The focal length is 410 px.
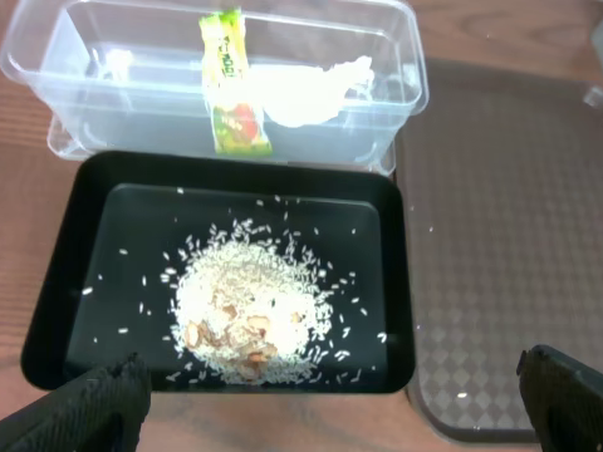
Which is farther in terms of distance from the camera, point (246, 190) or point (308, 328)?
point (246, 190)

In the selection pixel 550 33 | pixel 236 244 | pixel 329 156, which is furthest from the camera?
pixel 550 33

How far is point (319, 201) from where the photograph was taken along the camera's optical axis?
0.39 meters

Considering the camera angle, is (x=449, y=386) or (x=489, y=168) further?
(x=489, y=168)

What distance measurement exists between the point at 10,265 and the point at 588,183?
0.57 meters

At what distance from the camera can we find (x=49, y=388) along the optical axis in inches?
10.90

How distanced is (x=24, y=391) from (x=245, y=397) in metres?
0.16

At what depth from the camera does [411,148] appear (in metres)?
0.43

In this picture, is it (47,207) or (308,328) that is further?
(47,207)

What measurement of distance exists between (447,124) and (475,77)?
0.09 m

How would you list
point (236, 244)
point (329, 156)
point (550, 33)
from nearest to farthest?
1. point (236, 244)
2. point (329, 156)
3. point (550, 33)

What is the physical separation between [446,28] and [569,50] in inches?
7.00

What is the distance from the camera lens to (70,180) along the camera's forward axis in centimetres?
37.8

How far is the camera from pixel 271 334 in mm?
328

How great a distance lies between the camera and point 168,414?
306mm

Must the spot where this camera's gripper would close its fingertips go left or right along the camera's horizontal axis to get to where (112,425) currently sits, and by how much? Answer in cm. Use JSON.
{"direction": "left", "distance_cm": 4.4}

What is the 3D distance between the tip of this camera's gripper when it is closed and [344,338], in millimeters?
252

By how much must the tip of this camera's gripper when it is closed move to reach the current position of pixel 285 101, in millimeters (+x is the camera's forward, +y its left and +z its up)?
(215, 17, 128)

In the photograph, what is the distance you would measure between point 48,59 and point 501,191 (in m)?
0.43

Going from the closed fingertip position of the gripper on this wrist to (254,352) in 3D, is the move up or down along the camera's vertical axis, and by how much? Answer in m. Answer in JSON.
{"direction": "down", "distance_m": 0.064}

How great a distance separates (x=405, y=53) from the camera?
36.4cm

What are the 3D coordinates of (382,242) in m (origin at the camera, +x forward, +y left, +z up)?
(0.378, -0.076, -0.016)

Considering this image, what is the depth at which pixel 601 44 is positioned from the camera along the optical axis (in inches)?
20.73

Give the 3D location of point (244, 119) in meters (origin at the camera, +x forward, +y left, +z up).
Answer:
(0.338, 0.046, 0.087)

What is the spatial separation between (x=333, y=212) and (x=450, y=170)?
0.14m

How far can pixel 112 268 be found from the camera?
13.54 inches

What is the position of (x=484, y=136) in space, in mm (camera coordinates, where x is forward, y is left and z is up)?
(447, -207, 102)
